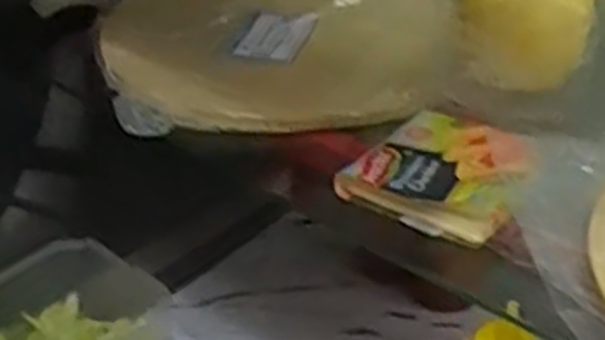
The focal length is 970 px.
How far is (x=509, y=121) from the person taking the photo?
59.3 cm

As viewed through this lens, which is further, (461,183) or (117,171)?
(117,171)

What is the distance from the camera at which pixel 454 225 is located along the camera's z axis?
1.686 feet

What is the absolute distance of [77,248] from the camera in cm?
83.0

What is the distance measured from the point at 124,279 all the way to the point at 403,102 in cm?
34.8

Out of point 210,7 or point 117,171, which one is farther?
point 117,171

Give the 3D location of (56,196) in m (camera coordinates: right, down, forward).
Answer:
(-0.295, 0.031, 1.178)

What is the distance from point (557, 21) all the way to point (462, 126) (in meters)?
0.09

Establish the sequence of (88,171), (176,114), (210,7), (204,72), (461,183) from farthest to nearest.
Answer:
(88,171) → (210,7) → (204,72) → (176,114) → (461,183)

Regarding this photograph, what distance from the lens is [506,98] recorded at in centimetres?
58.2

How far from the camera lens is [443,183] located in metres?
0.53

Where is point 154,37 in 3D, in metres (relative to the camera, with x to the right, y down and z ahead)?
(-0.104, -0.093, 0.688)

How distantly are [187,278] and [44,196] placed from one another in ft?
1.03

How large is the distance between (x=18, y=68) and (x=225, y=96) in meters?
0.87

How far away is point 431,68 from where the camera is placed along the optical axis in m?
0.63

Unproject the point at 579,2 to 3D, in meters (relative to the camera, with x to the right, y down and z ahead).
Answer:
(0.172, -0.104, 0.594)

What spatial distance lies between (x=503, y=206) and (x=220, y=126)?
184 mm

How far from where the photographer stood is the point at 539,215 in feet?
1.65

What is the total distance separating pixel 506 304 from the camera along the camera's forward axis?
54.5cm

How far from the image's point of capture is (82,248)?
0.83 metres

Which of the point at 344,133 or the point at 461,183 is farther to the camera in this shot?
the point at 344,133

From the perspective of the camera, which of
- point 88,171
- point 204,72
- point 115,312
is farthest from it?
point 88,171

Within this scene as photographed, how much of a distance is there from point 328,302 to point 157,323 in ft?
0.50
